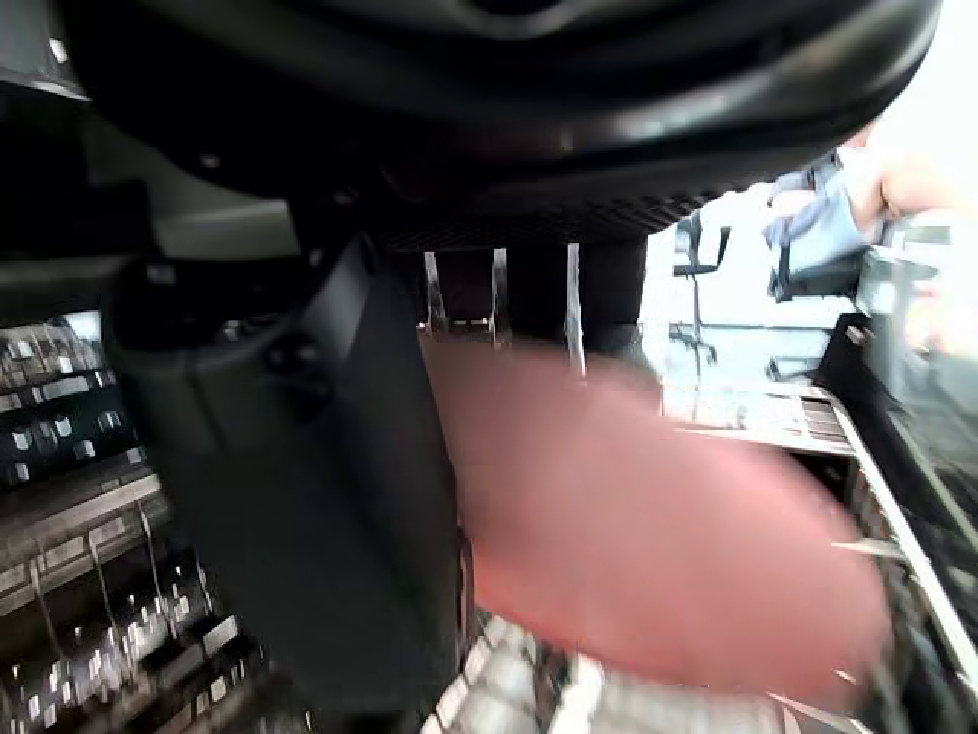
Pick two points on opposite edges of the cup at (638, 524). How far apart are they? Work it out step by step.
True size ≈ 5.1 cm
Edge pixels: (571, 651), (687, 432)
Size in the image = √((687 - 571)² + (651 - 432)²) = 248 px
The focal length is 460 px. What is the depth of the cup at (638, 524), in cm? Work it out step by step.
Distance from the camera = focal length × true size / size in the image = 460 × 5.1 / 248 = 9.5 cm
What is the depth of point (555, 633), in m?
0.10
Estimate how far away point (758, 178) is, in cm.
5.7
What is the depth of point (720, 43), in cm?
4.1
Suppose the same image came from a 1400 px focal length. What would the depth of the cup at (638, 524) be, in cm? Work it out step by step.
Distance from the camera = focal length × true size / size in the image = 1400 × 5.1 / 248 = 28.8 cm
